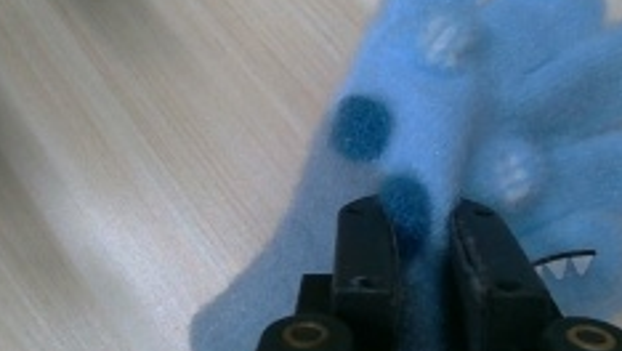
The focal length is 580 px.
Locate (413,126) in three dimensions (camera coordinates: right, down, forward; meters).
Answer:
(0.015, -0.007, 0.086)

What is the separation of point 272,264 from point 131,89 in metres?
0.076

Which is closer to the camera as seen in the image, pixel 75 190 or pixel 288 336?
pixel 288 336

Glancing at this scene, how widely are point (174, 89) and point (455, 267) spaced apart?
12.9 centimetres

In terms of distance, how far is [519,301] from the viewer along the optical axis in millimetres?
69

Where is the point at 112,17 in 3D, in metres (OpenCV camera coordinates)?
(-0.065, -0.052, 0.199)

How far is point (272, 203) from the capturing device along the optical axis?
171mm

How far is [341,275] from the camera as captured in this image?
0.249 ft

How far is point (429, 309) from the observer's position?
0.293 feet

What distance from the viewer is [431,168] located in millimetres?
85

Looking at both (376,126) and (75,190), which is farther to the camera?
(75,190)

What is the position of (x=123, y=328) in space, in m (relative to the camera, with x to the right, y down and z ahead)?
(-0.055, 0.045, 0.173)

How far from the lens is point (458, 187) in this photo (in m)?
0.091

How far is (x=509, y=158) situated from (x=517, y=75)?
14 millimetres

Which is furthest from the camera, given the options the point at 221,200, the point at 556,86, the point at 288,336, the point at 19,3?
the point at 19,3

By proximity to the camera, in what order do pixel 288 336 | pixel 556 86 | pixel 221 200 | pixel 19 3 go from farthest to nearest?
pixel 19 3 → pixel 221 200 → pixel 556 86 → pixel 288 336

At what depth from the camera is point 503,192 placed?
0.099 m

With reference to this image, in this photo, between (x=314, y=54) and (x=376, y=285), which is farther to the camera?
(x=314, y=54)

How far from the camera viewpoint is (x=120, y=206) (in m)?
0.182

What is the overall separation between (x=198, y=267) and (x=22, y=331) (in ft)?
0.191

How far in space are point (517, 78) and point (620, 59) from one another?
0.90 inches

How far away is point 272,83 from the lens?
18.1 centimetres
